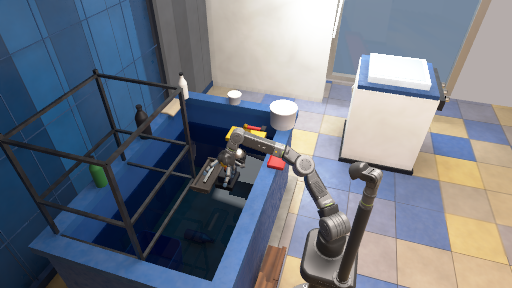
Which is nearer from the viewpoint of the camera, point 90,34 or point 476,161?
point 90,34

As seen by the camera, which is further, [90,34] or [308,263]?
[90,34]

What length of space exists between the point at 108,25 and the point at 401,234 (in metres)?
2.957

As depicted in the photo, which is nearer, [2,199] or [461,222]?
[2,199]

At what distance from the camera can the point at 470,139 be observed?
382.7 centimetres

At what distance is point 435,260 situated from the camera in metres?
2.614

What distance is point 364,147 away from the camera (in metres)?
3.338

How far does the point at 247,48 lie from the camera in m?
4.268

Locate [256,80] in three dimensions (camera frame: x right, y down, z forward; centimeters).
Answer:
(0.7, -86.3, 451.5)

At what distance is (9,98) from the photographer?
6.499 feet

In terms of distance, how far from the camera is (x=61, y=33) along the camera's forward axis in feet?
7.368

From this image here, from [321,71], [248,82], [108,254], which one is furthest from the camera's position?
[248,82]

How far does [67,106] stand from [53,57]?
36.2 centimetres

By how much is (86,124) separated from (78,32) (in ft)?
2.279

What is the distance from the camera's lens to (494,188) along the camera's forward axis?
126.99 inches

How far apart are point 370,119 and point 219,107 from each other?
143.0 centimetres

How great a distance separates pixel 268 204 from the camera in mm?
2288

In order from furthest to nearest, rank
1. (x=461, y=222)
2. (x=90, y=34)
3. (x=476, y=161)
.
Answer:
(x=476, y=161)
(x=461, y=222)
(x=90, y=34)

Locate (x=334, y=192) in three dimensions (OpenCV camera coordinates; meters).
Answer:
(0.749, 0.463, 3.170)

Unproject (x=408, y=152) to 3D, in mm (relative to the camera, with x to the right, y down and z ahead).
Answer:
(1480, 83, 3224)

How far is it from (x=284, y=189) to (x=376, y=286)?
107.0 centimetres

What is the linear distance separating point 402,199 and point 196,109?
81.44 inches

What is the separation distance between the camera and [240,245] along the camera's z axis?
5.550ft
